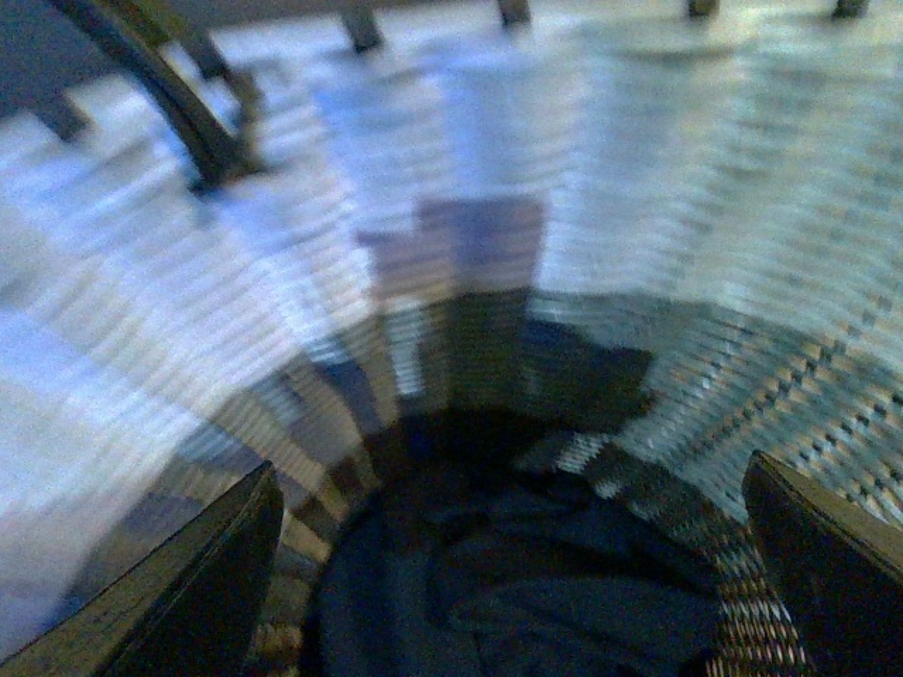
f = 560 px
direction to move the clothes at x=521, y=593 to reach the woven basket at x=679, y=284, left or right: right
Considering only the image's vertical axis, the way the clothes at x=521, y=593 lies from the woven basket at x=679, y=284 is down.
